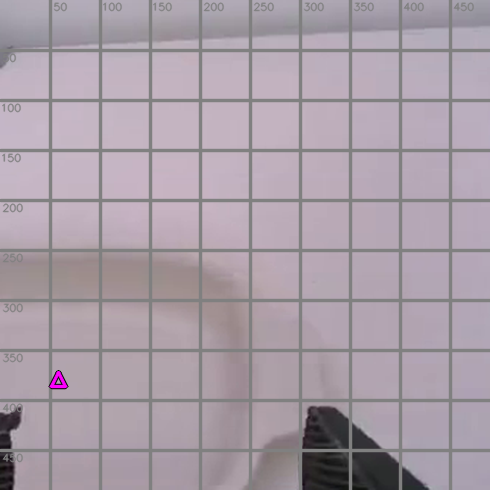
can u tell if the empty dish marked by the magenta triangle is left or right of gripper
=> To reach the empty dish marked by the magenta triangle, the hand has to go left.
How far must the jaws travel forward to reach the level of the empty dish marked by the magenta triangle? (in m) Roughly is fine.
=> Looking down the gripper's axis, the fingertips are behind the empty dish marked by the magenta triangle by 0.17 m.
